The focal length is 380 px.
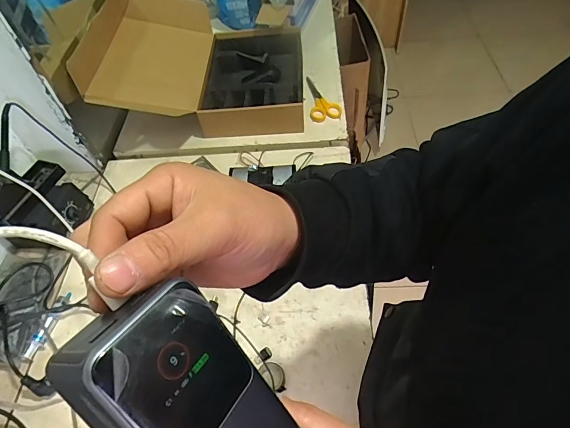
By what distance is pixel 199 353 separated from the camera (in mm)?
157

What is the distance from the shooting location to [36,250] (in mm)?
789

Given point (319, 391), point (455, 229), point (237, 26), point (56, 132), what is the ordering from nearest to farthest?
point (455, 229)
point (319, 391)
point (56, 132)
point (237, 26)

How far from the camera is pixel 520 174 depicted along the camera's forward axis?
0.234 m

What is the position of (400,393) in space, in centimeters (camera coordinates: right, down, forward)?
(9.9, 15.4, 32.9)

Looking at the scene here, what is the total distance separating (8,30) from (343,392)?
0.779 meters

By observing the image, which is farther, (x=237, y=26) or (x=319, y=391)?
(x=237, y=26)

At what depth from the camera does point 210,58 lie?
98.3cm

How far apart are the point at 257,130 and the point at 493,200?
75.2 cm

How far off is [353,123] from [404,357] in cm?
127.6

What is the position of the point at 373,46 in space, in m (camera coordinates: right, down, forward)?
(0.391, -0.736, 1.689)

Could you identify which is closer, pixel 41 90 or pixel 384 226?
pixel 384 226

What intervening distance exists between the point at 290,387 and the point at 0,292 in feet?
1.792

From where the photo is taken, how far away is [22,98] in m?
0.721

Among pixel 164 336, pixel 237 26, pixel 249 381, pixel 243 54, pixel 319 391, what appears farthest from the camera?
pixel 237 26

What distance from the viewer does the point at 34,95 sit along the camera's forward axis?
71.9 cm

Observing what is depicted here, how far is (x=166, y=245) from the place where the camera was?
0.547ft

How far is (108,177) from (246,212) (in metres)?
0.792

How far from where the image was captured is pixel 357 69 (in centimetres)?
128.1

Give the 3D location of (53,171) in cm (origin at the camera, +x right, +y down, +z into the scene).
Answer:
(-47.3, -8.8, 78.6)

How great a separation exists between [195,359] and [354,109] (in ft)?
4.505

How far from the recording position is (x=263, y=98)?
0.933 metres

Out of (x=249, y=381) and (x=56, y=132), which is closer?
(x=249, y=381)
